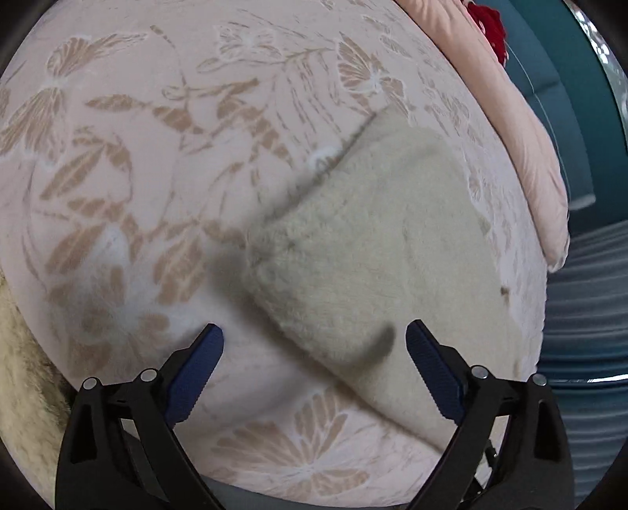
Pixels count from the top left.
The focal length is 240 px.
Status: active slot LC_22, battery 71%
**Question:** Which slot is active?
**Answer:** LC_22

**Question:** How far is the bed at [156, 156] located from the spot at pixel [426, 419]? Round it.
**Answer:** 0.28 metres

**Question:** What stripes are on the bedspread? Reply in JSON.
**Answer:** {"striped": false, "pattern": "beige leaves and flowers"}

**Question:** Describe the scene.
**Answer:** A black gripper with two padded fingers is over a pale bedspread with a beige leaf and flower pattern. A soft, light greyish-beige cloth lies bunched on it. Pink fabric and teal surfaces show towards the upper right.

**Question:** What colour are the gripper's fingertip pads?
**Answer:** The fingertip pads are dark navy blue.

